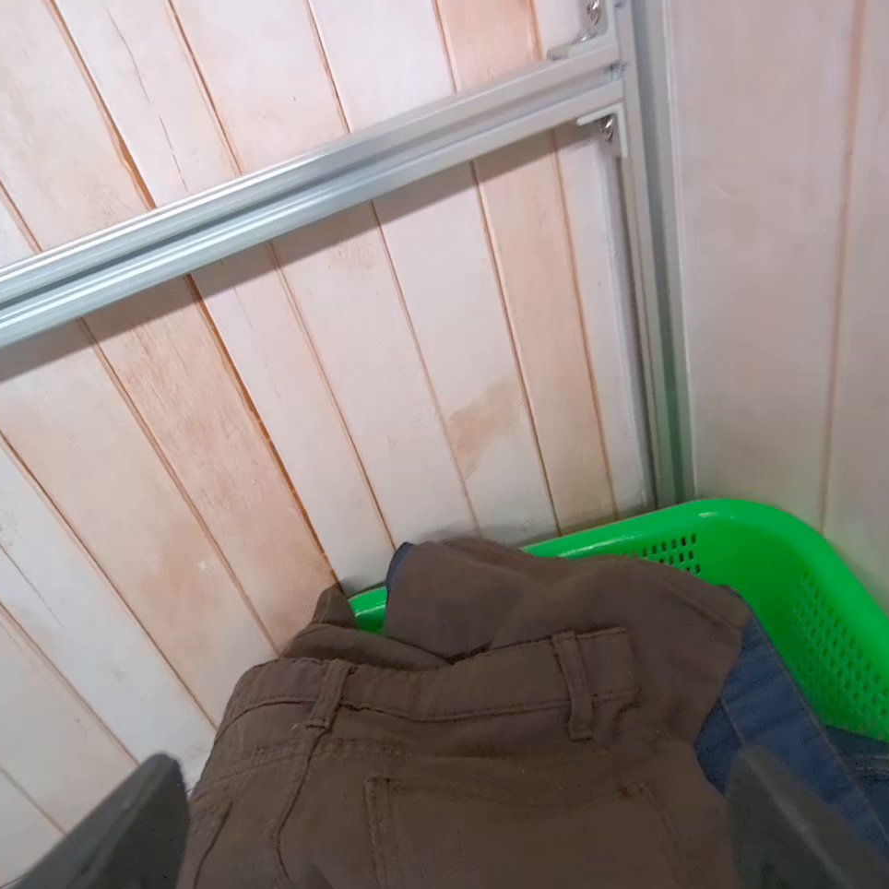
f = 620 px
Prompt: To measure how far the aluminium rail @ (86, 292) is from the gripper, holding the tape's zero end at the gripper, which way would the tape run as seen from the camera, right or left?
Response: Left

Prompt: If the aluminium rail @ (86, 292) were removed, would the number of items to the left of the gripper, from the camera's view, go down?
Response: Yes

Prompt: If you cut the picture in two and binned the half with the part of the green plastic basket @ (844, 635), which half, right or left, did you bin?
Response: Right

